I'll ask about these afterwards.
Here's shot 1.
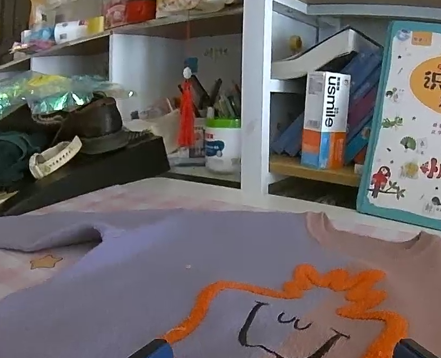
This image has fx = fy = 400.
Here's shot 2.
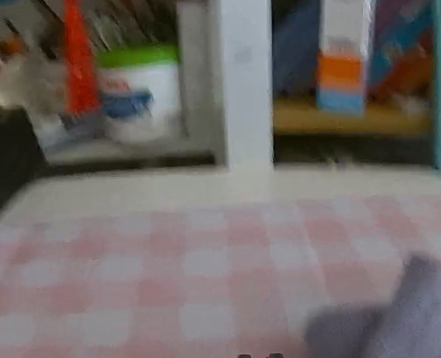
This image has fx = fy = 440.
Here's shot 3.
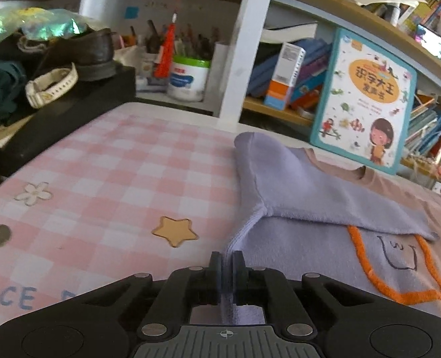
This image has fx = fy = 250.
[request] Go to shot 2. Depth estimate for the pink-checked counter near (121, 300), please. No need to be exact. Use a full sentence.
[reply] Measured from the camera, the pink-checked counter near (121, 300) is 22 centimetres away.
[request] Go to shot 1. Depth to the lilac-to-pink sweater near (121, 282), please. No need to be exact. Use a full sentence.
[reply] The lilac-to-pink sweater near (121, 282) appears at a camera distance of 31 centimetres.
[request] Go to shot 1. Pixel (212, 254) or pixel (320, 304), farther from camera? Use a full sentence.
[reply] As for pixel (212, 254) and pixel (320, 304), the farther away is pixel (212, 254).
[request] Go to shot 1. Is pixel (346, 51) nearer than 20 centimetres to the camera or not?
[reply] no
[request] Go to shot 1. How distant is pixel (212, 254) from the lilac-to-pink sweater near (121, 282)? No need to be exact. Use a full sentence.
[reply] The real-world distance between the lilac-to-pink sweater near (121, 282) and pixel (212, 254) is approximately 8 centimetres.
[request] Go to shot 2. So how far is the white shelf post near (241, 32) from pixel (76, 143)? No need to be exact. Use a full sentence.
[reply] The 3D distance between the white shelf post near (241, 32) and pixel (76, 143) comes to 22 centimetres.
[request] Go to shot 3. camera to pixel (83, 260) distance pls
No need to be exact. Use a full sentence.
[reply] The camera is separated from pixel (83, 260) by 14 centimetres.
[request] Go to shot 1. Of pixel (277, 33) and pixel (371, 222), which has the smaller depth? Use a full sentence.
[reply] Of pixel (277, 33) and pixel (371, 222), the one in front from the camera's view is pixel (371, 222).
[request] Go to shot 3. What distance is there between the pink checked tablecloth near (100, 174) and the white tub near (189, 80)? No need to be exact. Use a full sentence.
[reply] The Euclidean distance from the pink checked tablecloth near (100, 174) to the white tub near (189, 80) measures 35 centimetres.
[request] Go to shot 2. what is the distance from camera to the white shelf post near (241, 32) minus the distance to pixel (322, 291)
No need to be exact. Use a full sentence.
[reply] The camera's distance to the white shelf post near (241, 32) is greater than its distance to pixel (322, 291) by 13 centimetres.
